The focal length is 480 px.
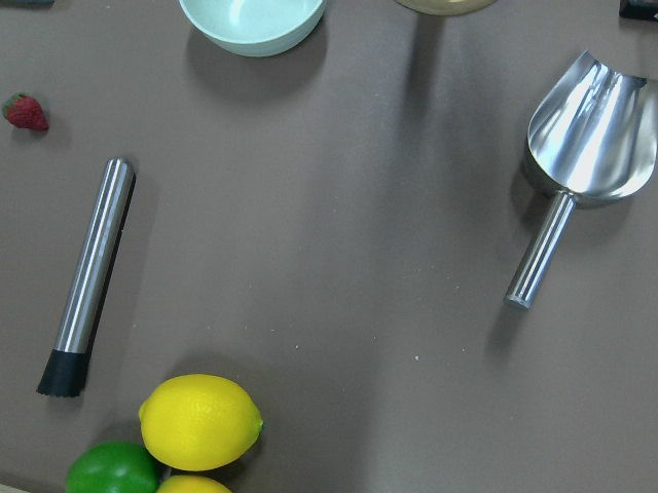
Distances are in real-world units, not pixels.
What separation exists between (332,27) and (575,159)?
0.805 ft

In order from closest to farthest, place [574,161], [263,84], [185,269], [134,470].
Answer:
1. [134,470]
2. [574,161]
3. [185,269]
4. [263,84]

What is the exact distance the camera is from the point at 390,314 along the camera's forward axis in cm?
38.7

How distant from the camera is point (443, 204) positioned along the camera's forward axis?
0.401m

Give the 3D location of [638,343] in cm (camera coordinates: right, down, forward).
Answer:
(23.8, 7.6, 36.5)

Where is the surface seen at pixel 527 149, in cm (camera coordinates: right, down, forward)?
(15.2, -7.3, 36.5)

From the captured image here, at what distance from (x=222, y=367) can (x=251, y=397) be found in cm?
3.5

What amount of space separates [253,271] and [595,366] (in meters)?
0.282

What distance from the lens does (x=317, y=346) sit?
0.388 m

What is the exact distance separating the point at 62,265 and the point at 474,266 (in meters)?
0.359

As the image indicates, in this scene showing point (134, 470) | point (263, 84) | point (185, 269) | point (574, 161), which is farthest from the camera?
point (263, 84)

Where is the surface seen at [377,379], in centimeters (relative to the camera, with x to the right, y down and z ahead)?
(3.8, 10.7, 37.9)

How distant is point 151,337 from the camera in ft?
1.322

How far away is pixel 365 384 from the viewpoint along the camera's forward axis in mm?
379

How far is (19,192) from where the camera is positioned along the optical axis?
443mm

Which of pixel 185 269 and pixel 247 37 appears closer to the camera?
pixel 185 269

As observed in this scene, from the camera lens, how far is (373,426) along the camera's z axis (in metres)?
0.372

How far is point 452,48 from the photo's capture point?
0.429m

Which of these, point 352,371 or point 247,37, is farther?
point 247,37

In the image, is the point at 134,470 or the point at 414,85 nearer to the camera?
the point at 134,470

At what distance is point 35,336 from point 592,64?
527 millimetres

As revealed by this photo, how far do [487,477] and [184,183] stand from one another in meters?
0.347

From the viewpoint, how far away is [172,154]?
43.5cm
